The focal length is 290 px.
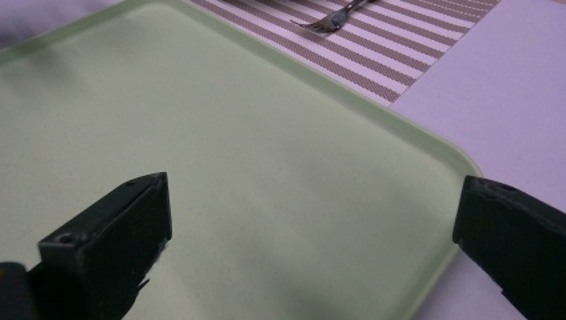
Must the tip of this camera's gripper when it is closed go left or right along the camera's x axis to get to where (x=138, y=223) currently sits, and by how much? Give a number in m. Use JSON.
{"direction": "left", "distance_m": 0.044}

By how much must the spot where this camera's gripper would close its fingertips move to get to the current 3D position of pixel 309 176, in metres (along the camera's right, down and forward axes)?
(0.007, 0.004, 0.062)

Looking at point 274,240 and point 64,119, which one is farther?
point 64,119

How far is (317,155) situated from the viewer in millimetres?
183

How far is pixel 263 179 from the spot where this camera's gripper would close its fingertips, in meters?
0.067

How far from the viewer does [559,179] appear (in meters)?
0.165

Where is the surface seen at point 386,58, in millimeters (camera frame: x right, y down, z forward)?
(87, -85, 241)

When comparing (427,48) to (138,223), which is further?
(427,48)

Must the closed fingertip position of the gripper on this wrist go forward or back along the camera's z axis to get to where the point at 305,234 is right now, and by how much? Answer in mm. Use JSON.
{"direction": "forward", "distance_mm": 41}

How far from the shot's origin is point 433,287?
13.5 cm

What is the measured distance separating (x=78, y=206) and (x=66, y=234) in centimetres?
14.5

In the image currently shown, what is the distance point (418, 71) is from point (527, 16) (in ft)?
0.440

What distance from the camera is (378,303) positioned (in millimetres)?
131

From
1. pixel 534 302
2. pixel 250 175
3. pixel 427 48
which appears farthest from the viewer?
pixel 427 48

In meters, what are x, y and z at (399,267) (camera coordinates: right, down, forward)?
(0.057, 0.052, 0.139)

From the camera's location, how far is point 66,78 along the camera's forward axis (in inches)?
10.07

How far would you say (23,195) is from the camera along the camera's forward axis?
183 mm

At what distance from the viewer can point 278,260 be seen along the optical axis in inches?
5.75

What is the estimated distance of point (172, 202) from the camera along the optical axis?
0.565 feet

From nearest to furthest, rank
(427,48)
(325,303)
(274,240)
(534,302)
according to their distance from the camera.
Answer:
1. (534,302)
2. (325,303)
3. (274,240)
4. (427,48)

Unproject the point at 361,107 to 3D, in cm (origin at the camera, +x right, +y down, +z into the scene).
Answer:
(5.3, -3.6, 19.8)

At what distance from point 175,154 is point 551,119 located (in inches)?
9.88

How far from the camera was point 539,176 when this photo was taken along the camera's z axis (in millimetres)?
167

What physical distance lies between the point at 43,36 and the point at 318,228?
0.322 metres

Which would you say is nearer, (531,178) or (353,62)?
(531,178)

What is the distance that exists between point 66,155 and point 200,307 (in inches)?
5.87

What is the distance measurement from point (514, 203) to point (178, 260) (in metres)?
0.143
